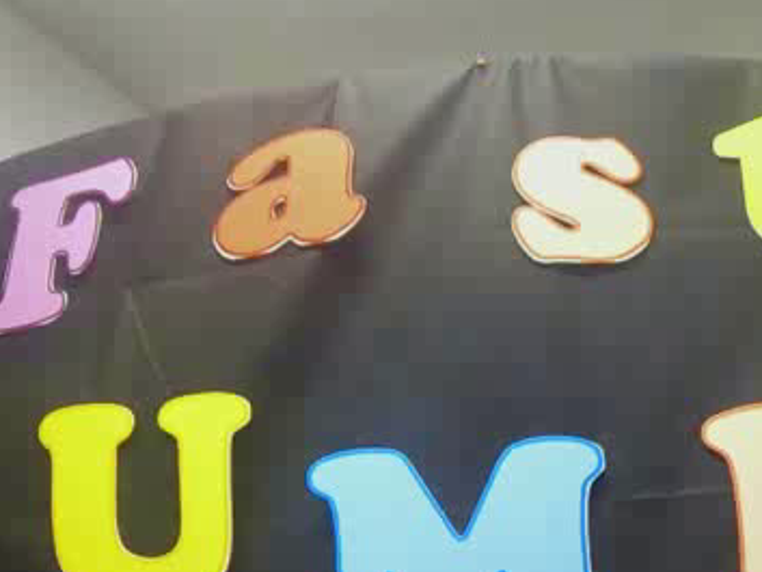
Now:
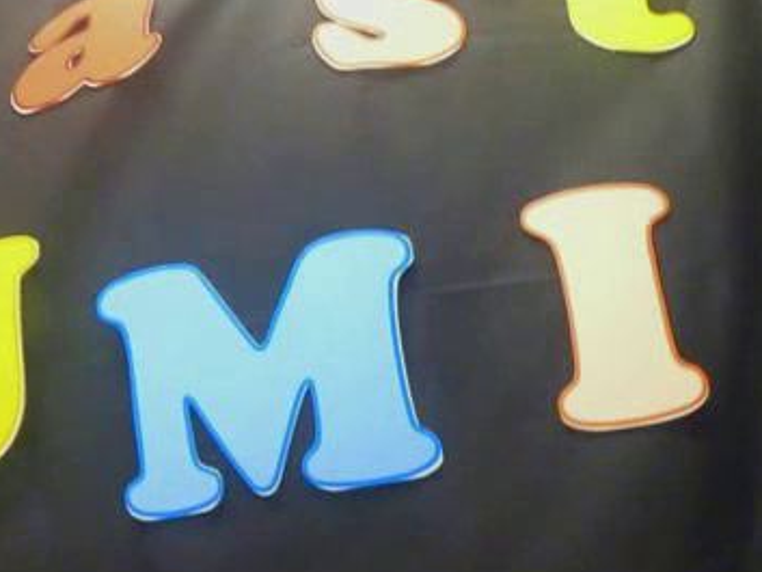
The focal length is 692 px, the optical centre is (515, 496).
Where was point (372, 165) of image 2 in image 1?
[565, 363]
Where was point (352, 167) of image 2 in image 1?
[547, 363]
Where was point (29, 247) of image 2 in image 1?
[240, 406]
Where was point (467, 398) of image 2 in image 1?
out of view
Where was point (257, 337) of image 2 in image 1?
[459, 528]
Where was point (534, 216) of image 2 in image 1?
[713, 431]
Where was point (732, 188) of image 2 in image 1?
out of view
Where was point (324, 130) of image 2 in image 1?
[522, 321]
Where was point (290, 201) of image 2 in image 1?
[488, 392]
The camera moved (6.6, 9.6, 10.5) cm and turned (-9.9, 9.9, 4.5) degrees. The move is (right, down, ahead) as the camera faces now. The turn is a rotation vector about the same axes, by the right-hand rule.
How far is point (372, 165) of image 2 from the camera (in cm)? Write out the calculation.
Same point in image 1: (565, 363)
Lens distortion: too large to triangulate
Depth by eye ≈ 66.7 cm
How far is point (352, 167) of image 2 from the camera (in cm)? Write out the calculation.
Same point in image 1: (547, 363)
Lens distortion: too large to triangulate
Depth by eye ≈ 66.3 cm
